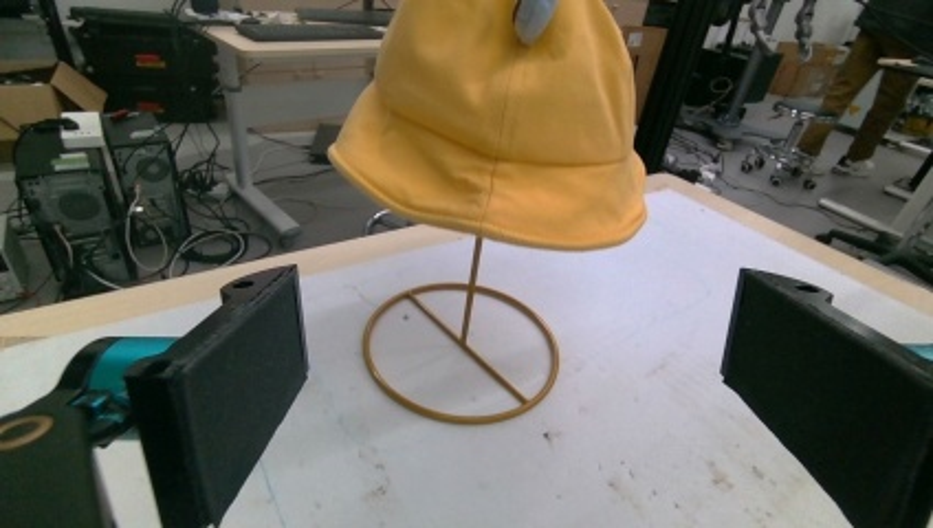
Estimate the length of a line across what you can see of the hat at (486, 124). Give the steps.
True span ≈ 14.6 cm
Edges: (346, 124), (632, 124)
Apparent span = 632 − 346 = 286 px
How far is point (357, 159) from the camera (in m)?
0.232
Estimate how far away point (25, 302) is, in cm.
124.7
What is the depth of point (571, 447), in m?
0.323
